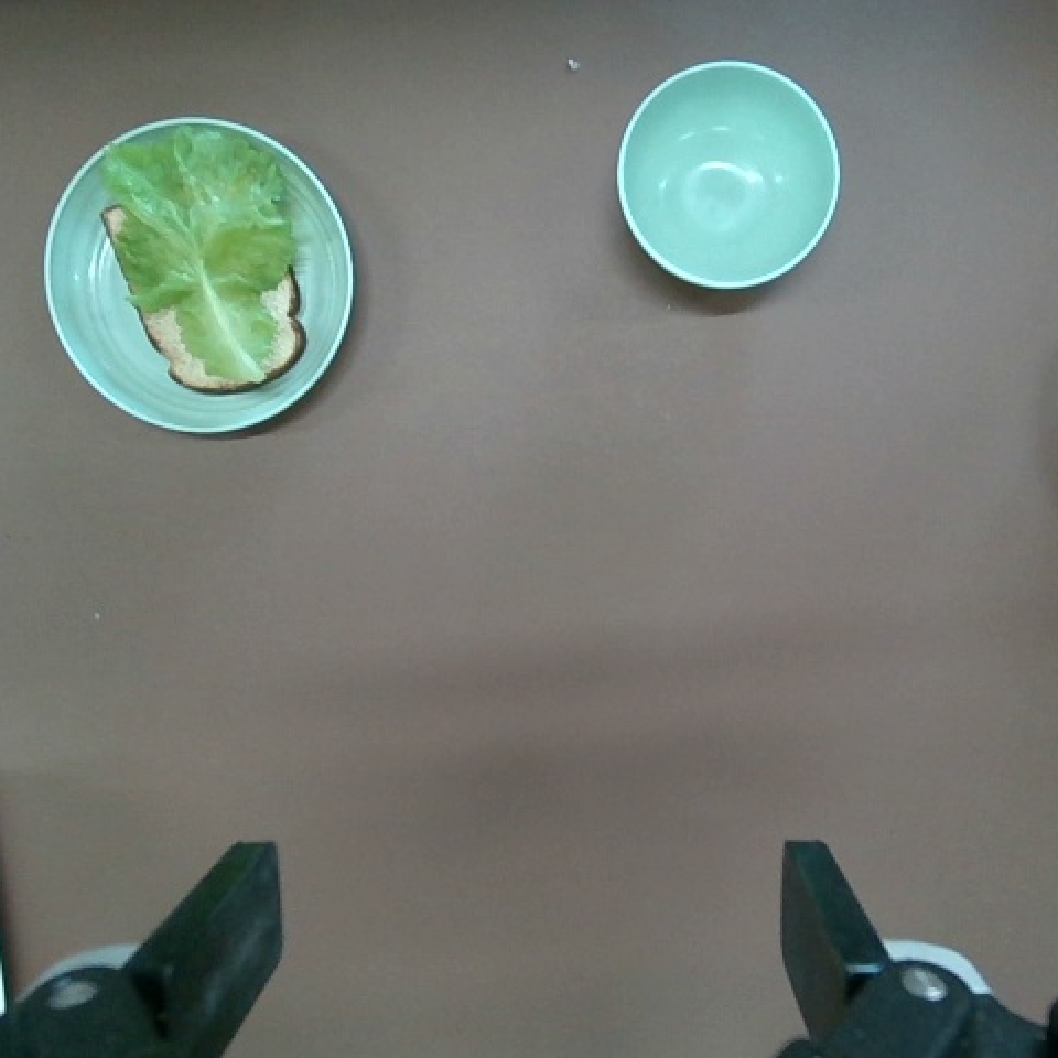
true width of the green bowl at pixel [728, 155] = 5 in
